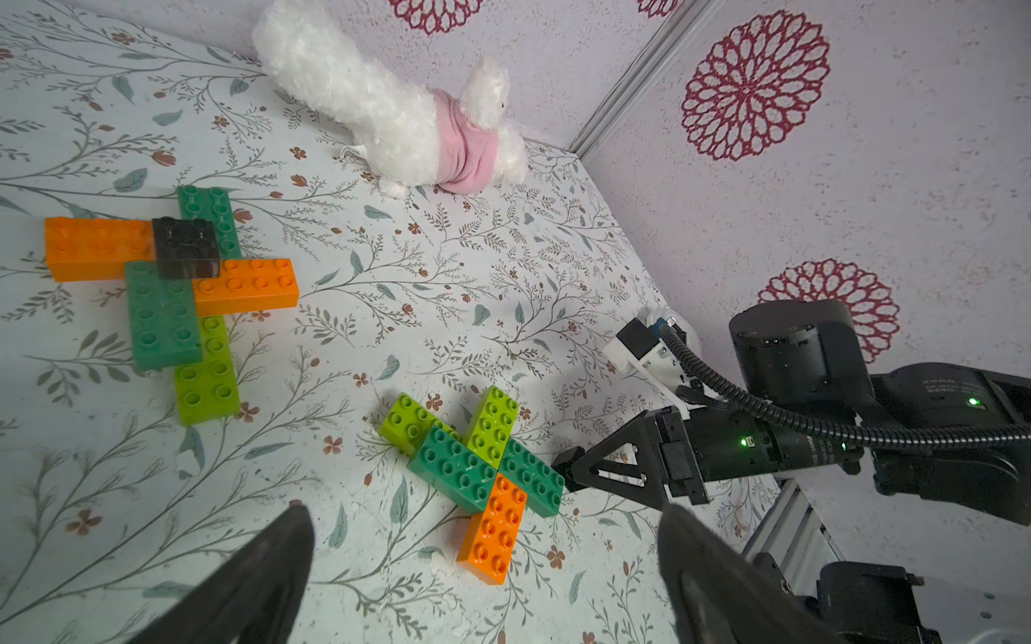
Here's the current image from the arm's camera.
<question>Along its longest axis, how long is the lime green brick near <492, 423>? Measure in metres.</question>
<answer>Approx. 0.058 metres</answer>
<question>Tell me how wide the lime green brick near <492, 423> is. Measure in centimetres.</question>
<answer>Approx. 3.7 centimetres</answer>
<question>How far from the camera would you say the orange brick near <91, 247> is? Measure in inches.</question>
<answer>Approx. 8.8 inches</answer>
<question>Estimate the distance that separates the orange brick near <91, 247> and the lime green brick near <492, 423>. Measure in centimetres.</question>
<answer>Approx. 29.2 centimetres</answer>
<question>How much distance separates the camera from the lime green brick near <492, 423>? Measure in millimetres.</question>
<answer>Approx. 309 millimetres</answer>
